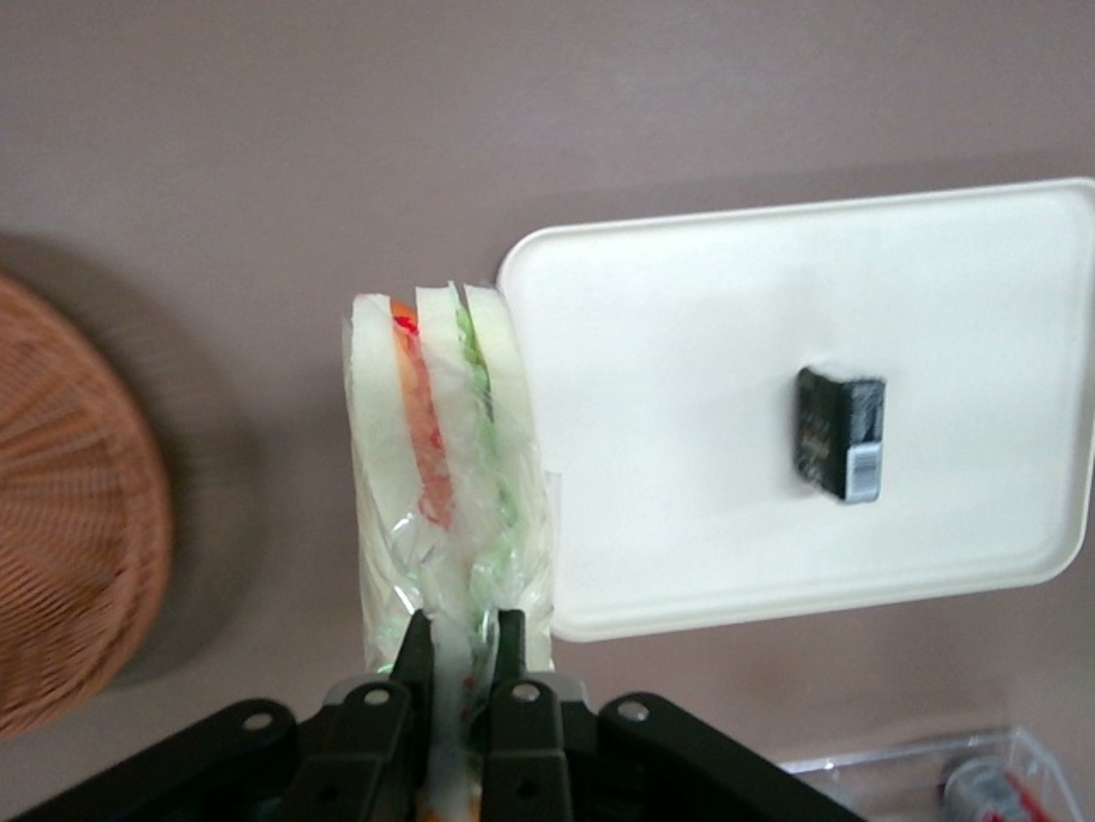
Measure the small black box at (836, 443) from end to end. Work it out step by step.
Real span: about 7.1 cm
Opposite edges: (834, 497), (840, 378)
Apparent span = sqrt((840 - 834)^2 + (497 - 378)^2) = 119 px
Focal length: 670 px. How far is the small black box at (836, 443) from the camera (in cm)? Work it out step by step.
Distance from the camera = focal length * real span / apparent span = 670 * 7.1 / 119 = 40.0 cm
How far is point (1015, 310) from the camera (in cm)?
41.7
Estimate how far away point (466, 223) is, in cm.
38.3
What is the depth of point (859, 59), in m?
0.374
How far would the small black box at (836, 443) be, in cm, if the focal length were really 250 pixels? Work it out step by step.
Distance from the camera = focal length * real span / apparent span = 250 * 7.1 / 119 = 14.9 cm
